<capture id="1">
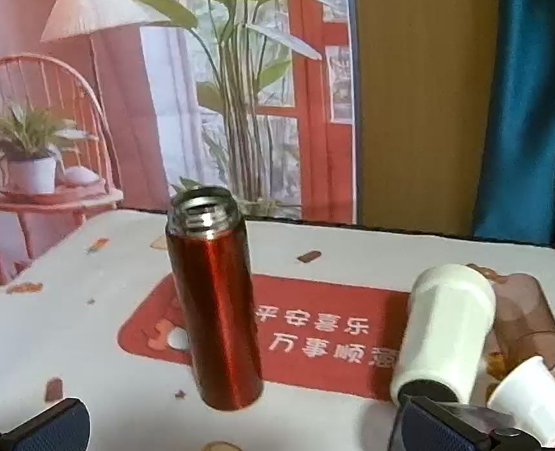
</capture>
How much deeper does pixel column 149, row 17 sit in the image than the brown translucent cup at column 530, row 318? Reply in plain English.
It's 41.2 cm farther away.

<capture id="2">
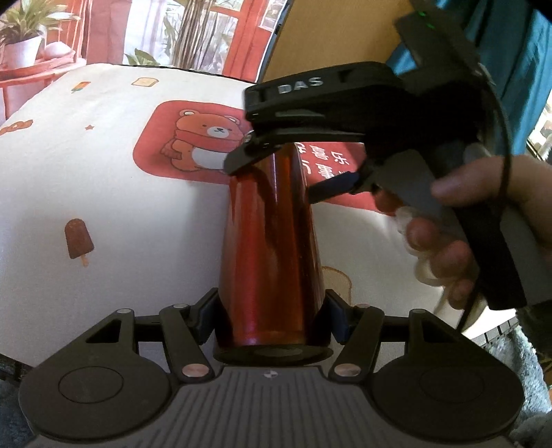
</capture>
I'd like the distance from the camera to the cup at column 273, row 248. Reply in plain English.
Estimated at 12.8 cm.

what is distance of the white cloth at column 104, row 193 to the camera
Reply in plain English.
The white cloth at column 104, row 193 sits about 18.5 cm away.

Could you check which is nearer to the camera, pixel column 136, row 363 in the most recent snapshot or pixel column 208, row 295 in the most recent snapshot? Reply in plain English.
That's pixel column 136, row 363 in the most recent snapshot.

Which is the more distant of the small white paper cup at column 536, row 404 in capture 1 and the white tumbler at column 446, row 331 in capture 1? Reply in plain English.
I think the white tumbler.

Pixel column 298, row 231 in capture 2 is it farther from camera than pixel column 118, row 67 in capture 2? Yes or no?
No

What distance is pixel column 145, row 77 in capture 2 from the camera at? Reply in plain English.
Pixel column 145, row 77 in capture 2 sits about 35.0 cm away.

